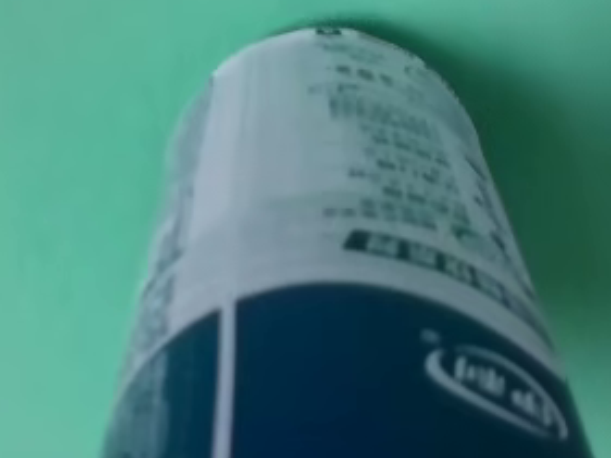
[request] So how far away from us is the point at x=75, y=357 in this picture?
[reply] 0.244 m
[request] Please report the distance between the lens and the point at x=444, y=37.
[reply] 0.224 m
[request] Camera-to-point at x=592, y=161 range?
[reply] 0.233 m
